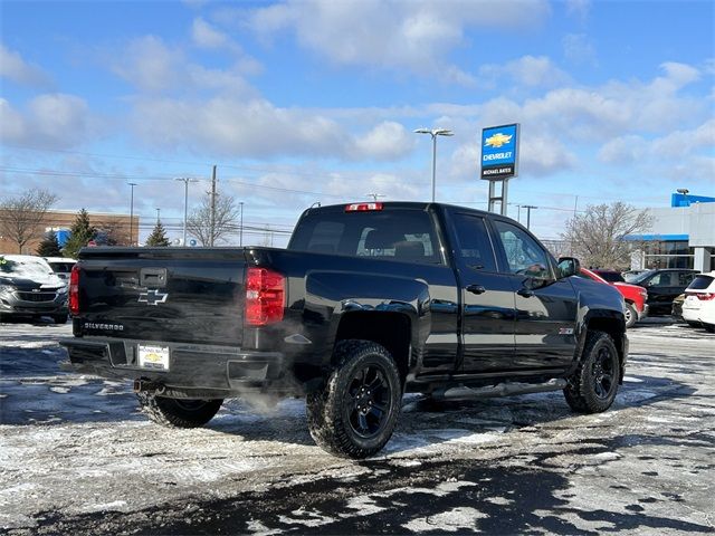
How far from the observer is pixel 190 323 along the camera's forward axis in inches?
207

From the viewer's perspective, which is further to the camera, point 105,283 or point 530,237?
point 530,237

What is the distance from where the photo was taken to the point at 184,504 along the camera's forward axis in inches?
176

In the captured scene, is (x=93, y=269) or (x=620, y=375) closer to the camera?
(x=93, y=269)

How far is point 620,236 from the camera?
185ft

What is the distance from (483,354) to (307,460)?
187 centimetres

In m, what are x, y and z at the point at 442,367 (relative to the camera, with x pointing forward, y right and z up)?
(6.32, 0.69, -0.80)

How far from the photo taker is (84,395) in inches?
320

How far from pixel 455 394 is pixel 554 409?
2252mm

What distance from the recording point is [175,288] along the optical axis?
210 inches

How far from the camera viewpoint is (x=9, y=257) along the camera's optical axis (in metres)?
19.2

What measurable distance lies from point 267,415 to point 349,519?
118 inches

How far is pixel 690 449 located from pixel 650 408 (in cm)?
205

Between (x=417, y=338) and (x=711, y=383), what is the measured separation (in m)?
6.28

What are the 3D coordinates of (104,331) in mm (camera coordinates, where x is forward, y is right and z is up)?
(5680, -1827, -456)

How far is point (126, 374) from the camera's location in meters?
5.46

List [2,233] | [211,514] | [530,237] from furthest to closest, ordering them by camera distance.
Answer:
1. [2,233]
2. [530,237]
3. [211,514]

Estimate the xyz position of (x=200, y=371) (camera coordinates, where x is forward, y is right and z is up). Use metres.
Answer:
(5.10, -1.02, -0.67)

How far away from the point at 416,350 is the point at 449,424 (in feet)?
4.56

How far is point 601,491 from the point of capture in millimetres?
4969

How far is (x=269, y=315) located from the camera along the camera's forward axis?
16.4 ft

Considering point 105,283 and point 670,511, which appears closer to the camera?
point 670,511

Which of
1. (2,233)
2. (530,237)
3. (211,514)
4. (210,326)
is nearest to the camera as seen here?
(211,514)
